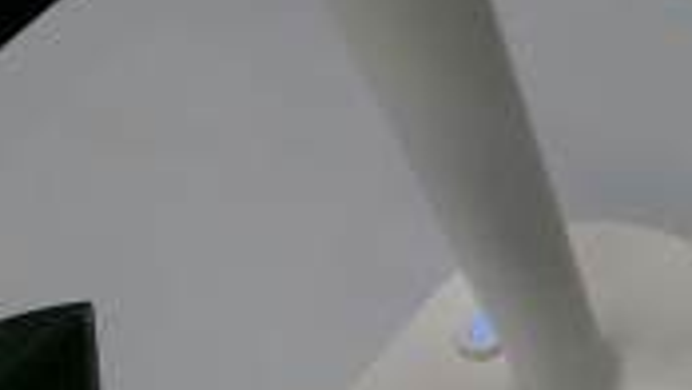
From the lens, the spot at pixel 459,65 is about 0.13 m away.
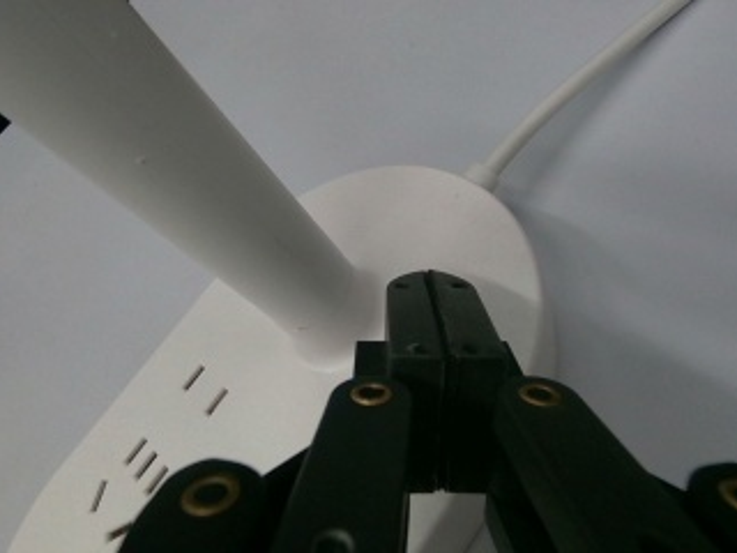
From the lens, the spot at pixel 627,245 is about 0.14 m away.
